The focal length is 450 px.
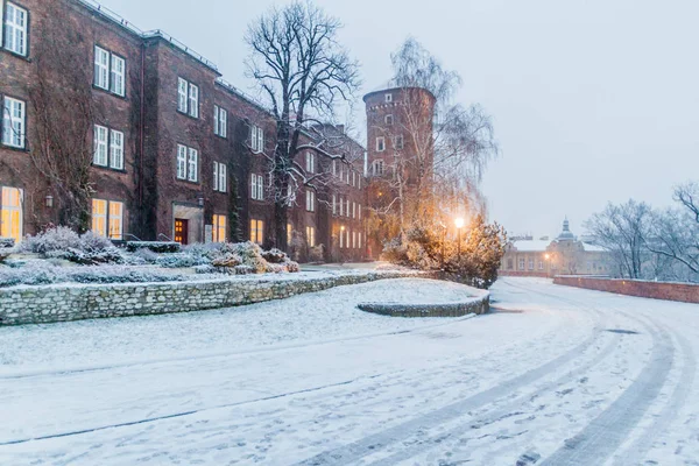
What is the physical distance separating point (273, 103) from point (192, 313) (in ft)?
54.8

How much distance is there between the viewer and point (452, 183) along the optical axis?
93.5 feet

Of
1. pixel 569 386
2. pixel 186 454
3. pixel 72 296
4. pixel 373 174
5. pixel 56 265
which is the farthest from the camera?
pixel 373 174

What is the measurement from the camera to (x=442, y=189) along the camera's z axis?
93.2ft

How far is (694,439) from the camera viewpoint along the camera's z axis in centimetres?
482

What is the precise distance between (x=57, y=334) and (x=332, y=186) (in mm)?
35660

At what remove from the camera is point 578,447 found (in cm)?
458

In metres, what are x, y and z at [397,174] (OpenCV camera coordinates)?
(3.17, -3.86, 29.83)

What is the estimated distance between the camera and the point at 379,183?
3155cm

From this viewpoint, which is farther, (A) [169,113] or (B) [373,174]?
(B) [373,174]

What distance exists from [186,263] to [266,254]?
15.4 ft

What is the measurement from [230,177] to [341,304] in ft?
55.7

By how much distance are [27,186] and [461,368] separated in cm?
1703

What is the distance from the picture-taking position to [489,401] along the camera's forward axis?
6094 millimetres

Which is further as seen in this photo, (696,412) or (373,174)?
(373,174)

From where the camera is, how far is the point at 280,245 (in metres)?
25.0

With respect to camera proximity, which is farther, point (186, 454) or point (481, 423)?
point (481, 423)

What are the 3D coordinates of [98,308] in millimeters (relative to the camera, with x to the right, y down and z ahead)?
(-6162, 1844, 11164)

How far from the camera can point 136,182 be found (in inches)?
864

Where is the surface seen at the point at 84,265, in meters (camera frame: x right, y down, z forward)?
(-8.25, 1.00, 14.16)

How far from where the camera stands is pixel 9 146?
16.4 metres

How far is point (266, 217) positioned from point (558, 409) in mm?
28659

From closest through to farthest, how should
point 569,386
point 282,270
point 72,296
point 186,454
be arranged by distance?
point 186,454, point 569,386, point 72,296, point 282,270
